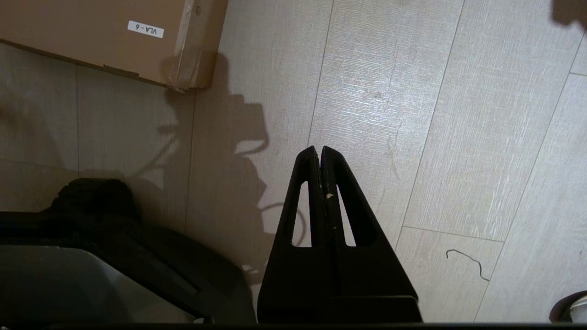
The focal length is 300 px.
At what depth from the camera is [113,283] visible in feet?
0.998

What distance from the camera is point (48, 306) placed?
31.2 cm

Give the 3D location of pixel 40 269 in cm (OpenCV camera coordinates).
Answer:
(-25.9, 10.5, 29.6)

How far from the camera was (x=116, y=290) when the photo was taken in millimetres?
307

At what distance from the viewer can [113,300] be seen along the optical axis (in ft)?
1.018

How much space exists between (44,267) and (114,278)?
0.226ft

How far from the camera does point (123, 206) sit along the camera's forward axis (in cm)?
48.2

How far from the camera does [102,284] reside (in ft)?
0.998

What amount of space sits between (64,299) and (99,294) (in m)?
0.039

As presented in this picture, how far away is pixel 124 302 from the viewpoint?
0.312m

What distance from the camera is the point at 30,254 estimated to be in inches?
11.43

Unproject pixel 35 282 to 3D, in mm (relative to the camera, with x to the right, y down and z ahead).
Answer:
(-268, 120, 302)

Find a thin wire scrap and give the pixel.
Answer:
(479, 263)

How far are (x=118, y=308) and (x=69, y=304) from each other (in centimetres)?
5.1
